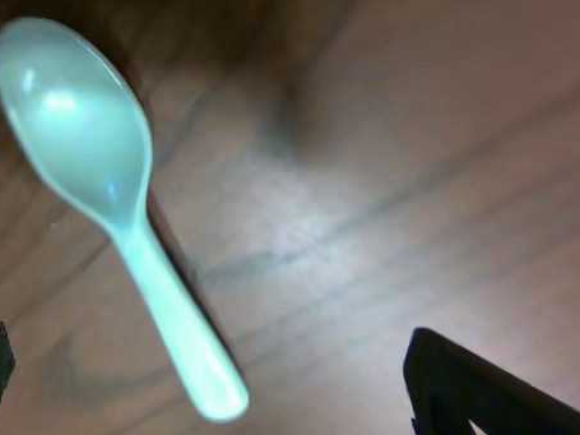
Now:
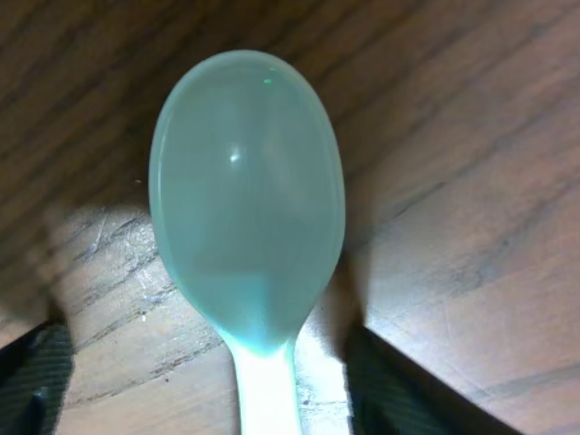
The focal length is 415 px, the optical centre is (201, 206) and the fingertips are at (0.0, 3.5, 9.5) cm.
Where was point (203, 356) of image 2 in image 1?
[107, 249]
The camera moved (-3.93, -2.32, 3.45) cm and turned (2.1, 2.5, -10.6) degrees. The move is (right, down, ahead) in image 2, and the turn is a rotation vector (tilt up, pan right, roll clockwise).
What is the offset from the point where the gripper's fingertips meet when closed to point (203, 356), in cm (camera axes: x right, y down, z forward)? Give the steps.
Match in image 1: (107, 249)
Lens distortion: small
With the camera's turn undone = (107, 249) rotated by (-2.1, -2.5, 10.6) degrees = (80, 245)
Parallax in x = 80 - 203 = -123 px
Pixels from centre = 80 - 201 = -121 px
Depth = (focal length · move right - pixels from centre · move ahead) / parallax = (415 · (-3.93) - (-121) · 3.45) / (-123) = (-1630.95 - (-417.45)) / (-123) = -1213.5 / (-123) = 9.9 cm
Right of the camera = (x - centre x) · depth / focal length = (203 - 201) · 9.9 / 415 = 0.0 cm
Down from the camera = (y - centre y) · depth / focal length = (356 - 206) · 9.9 / 415 = 3.6 cm
Offset = (right, down, depth) - fingertips = (0.0, 3.6, 9.9) - (0.0, 3.5, 9.5) = (0.0, 0.1, 0.4) cm
Would the fingertips close on that exact spot? yes
